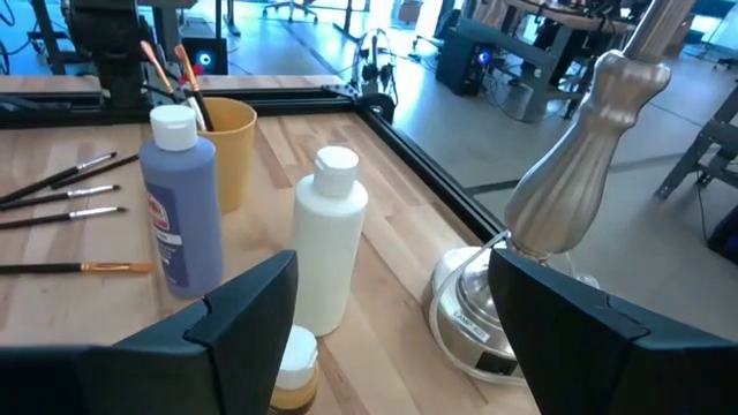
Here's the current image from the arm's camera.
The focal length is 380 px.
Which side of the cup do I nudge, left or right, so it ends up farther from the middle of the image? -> right
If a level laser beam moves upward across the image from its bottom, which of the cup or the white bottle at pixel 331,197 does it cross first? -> the white bottle
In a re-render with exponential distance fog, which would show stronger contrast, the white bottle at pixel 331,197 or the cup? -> the white bottle
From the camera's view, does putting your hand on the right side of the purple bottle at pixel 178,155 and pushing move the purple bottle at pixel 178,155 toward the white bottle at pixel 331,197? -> no
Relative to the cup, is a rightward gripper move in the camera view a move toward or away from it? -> away from
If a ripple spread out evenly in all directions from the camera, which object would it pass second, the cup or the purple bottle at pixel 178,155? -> the cup
